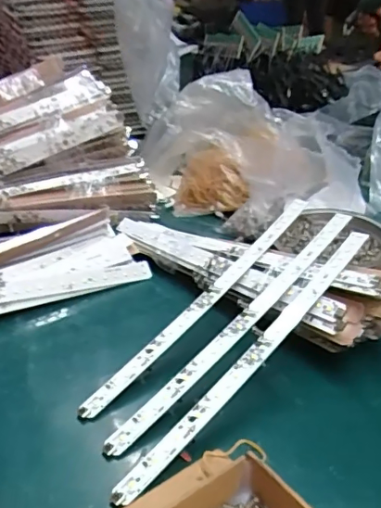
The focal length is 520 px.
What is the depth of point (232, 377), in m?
0.37
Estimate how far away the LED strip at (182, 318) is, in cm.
43.5
